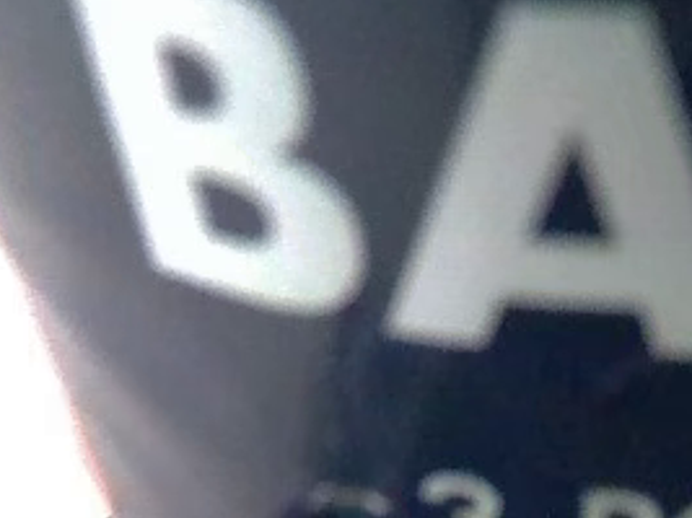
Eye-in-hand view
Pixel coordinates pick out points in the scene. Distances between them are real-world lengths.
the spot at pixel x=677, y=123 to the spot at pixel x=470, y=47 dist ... 0.9 centimetres
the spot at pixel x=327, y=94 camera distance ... 4.2 centimetres
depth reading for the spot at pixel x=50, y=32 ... 4.8 centimetres
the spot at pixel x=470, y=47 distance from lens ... 3.9 centimetres
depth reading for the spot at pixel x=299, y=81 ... 4.3 centimetres
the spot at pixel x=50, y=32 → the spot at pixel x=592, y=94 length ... 2.4 centimetres
